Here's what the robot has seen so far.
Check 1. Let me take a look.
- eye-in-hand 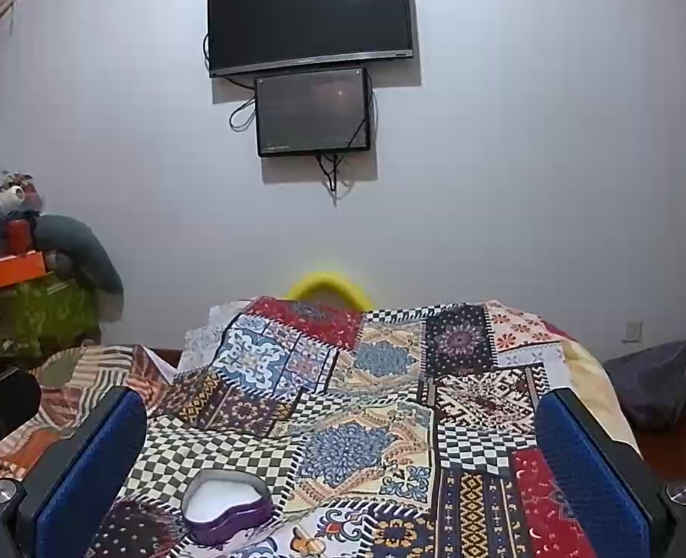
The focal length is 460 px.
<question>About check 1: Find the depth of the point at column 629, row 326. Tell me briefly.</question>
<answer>1.60 m, roughly.</answer>
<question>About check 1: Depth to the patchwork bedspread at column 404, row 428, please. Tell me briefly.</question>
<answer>0.57 m or so.</answer>
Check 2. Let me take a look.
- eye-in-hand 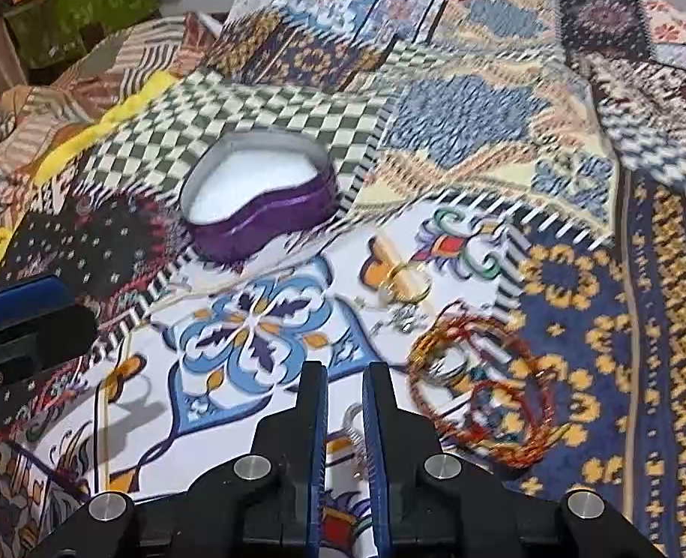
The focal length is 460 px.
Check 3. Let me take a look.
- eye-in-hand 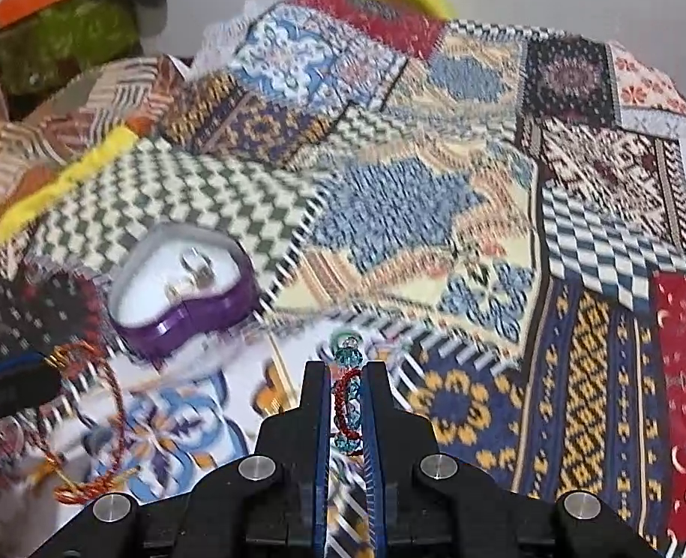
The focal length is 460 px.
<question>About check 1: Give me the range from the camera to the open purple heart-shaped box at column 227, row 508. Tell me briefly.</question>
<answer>Roughly 0.43 m from the viewpoint.</answer>
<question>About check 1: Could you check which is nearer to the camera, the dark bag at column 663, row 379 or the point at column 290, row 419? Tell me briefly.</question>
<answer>The point at column 290, row 419, it seems.</answer>
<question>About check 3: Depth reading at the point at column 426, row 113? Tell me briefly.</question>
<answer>Its depth is about 0.55 m.</answer>
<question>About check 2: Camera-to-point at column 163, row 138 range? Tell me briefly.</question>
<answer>Depth: 0.36 m.</answer>
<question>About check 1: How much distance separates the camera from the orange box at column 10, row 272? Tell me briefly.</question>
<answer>1.38 m from the camera.</answer>
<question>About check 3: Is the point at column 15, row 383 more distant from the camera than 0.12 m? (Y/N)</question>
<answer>Y</answer>
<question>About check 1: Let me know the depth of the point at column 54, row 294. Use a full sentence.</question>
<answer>The camera is 1.58 m from the point at column 54, row 294.</answer>
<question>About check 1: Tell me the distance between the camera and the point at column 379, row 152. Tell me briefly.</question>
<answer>It's 1.58 m away.</answer>
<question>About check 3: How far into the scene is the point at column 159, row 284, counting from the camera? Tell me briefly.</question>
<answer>It's about 0.30 m away.</answer>
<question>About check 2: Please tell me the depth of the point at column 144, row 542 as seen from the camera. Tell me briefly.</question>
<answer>It's 0.06 m away.</answer>
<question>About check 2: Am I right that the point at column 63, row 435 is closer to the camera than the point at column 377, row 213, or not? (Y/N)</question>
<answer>Y</answer>
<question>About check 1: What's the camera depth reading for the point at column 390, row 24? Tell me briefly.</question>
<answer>Approximately 1.38 m.</answer>
